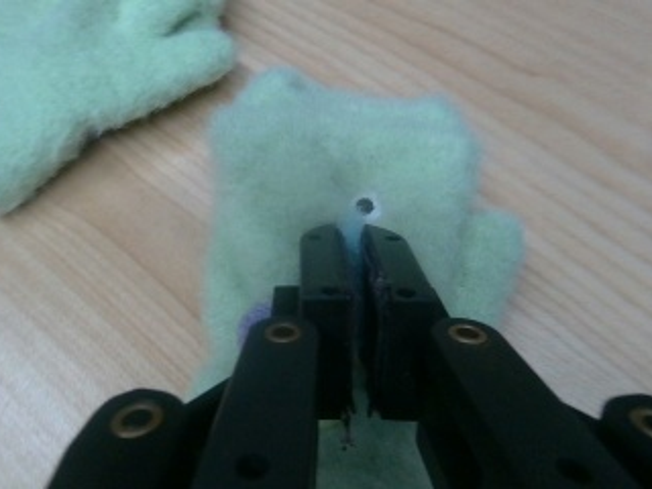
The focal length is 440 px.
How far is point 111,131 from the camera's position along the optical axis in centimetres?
13.7

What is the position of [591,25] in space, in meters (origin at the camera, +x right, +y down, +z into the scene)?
(0.103, -0.085, 0.176)

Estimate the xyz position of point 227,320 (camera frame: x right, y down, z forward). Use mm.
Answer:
(-22, 17, 99)

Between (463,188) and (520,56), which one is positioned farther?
(520,56)

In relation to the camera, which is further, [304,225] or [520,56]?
[520,56]

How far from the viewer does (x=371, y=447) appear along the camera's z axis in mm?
87

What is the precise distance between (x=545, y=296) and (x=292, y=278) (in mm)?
73

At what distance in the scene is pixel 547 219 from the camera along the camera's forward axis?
135mm

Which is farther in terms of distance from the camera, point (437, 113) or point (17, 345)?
point (437, 113)

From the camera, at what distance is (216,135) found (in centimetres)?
12.5

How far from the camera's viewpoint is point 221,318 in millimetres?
101

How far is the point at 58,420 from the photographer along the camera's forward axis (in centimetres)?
10.1

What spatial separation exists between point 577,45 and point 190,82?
14.3cm

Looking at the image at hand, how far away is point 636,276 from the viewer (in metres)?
0.13

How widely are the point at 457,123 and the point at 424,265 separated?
0.06 m

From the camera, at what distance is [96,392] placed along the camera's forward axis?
0.10 meters

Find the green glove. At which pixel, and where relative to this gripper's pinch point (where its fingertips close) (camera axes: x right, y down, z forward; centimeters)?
(343, 161), offset (0.1, -2.8, 0.3)

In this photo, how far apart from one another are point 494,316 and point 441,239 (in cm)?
2.1
